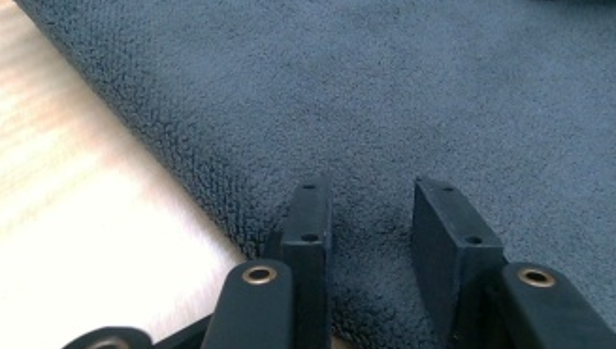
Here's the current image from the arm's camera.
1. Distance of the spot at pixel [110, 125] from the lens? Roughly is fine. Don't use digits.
five inches
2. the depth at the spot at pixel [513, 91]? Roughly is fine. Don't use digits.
six inches
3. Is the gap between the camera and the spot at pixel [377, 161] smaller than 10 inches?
yes
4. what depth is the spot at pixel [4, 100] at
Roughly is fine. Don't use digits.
five inches
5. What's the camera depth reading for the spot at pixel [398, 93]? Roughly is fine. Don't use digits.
six inches
